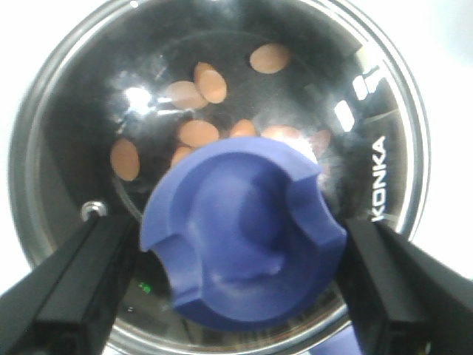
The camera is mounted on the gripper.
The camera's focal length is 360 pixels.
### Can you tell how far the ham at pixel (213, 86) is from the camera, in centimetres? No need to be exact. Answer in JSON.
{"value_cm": 23}

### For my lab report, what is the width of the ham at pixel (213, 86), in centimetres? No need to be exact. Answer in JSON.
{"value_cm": 2}

